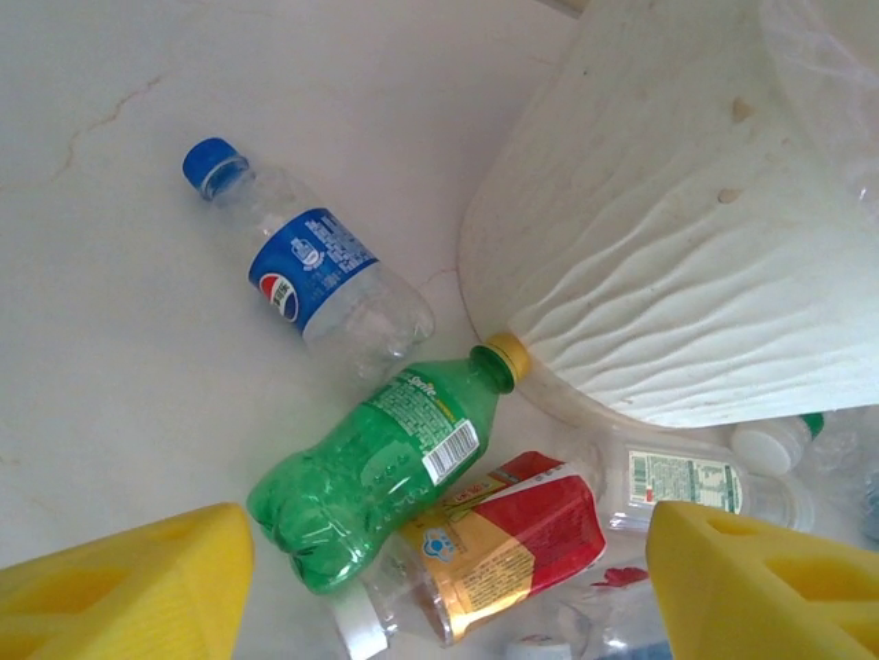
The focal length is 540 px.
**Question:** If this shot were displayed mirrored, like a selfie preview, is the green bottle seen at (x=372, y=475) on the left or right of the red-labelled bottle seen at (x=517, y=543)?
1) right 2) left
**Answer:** 1

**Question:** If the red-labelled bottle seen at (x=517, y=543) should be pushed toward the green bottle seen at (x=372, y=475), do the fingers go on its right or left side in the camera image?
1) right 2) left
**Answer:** 1

